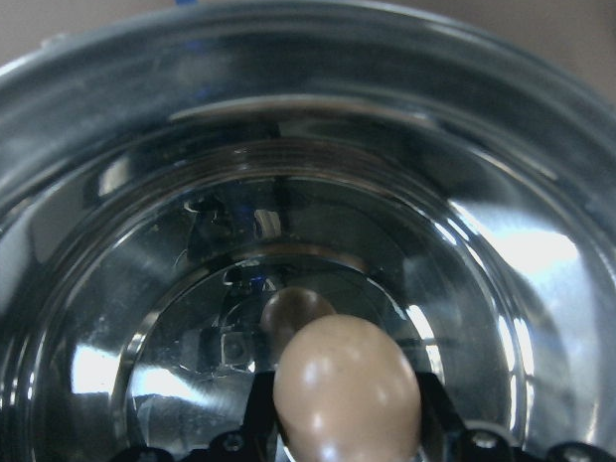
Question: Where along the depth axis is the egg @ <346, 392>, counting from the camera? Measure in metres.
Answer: I'd estimate 0.132 metres.

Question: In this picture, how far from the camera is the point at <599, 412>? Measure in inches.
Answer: 7.3 inches or so.

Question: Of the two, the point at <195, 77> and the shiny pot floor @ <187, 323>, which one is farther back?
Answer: The more distant is the shiny pot floor @ <187, 323>.

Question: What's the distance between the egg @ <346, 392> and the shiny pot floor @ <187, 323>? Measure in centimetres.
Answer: approx 9.1 centimetres

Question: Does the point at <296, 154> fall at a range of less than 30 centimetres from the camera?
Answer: yes

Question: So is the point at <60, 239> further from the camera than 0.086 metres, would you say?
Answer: yes

